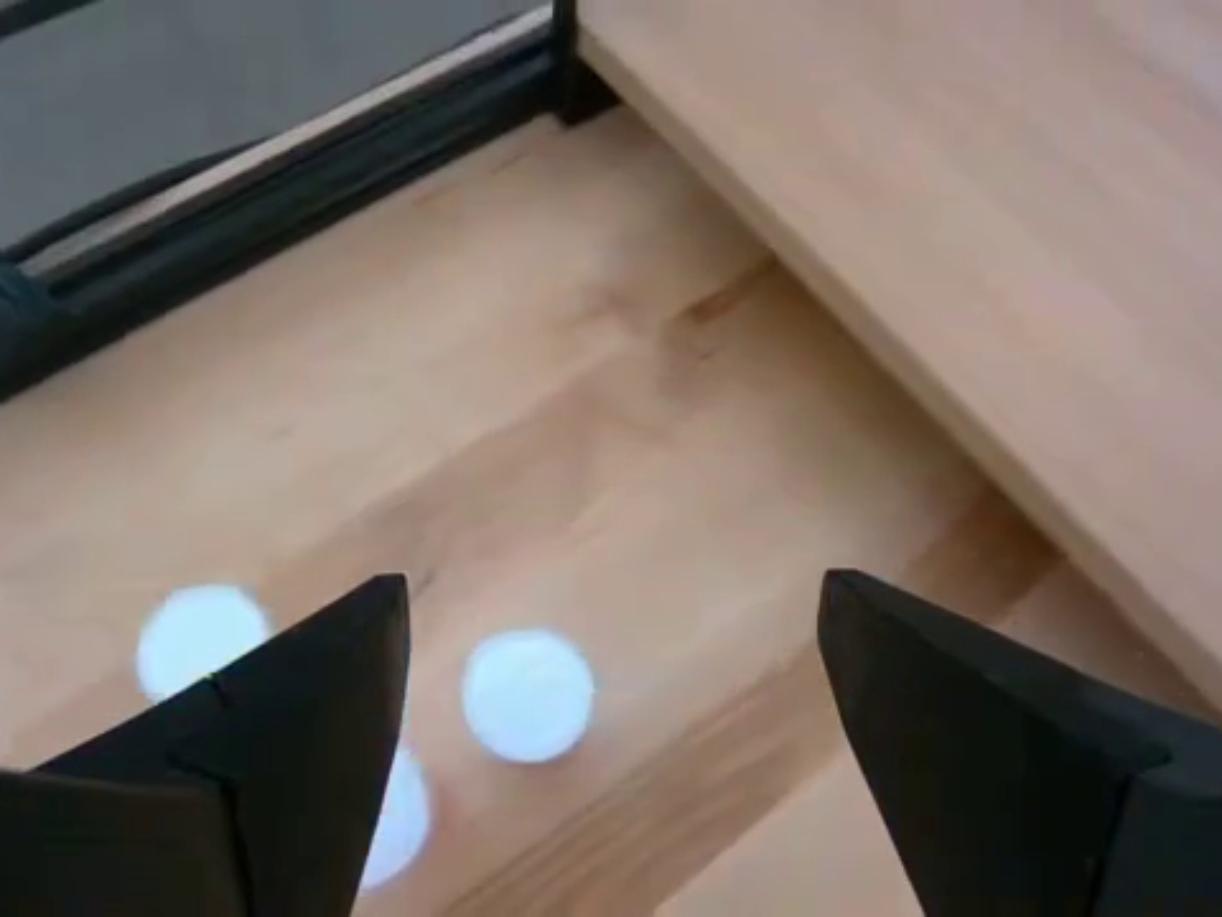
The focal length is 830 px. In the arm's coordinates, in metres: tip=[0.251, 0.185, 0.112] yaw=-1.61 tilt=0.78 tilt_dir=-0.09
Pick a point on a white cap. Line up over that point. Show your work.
White cap: pixel (528, 678)
Going straight down, the gripper lands at: (580, 688)
Error right in the picture ≈ -0.010 m
Error up in the picture ≈ 0.002 m
Picture right, in the arm's axes = (cos(yaw), sin(yaw)) = (cos(-1.61), sin(-1.61)) = (-0.039, -0.999)
Picture up, in the arm's axes = (-sin(yaw), cos(yaw)) = (0.999, -0.039)
Move = error right × picture right + error up × picture up = -0.010 × (-0.039, -0.999) + 0.002 × (0.999, -0.039) = (0.002, 0.010) m
New position = tip + move = (0.251, 0.185) + (0.002, 0.010) = (0.253, 0.195) m
Distance to move = √(0.002² + 0.010²) = 0.010 m
Lined up already (within 0.02 m)? 0.010 < 0.02, so yes
